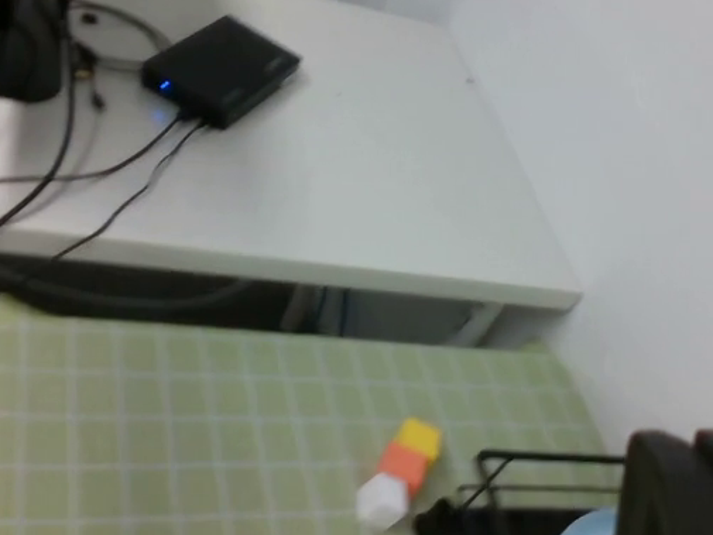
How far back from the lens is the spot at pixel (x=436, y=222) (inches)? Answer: 38.6in
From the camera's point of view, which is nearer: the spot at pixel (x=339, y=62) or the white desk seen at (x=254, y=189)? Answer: The white desk seen at (x=254, y=189)
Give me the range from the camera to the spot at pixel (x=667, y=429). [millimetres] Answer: 877mm
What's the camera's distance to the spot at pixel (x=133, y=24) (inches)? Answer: 41.7in
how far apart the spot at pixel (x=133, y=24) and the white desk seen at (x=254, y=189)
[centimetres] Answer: 30.6cm
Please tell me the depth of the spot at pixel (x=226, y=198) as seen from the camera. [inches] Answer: 35.2in
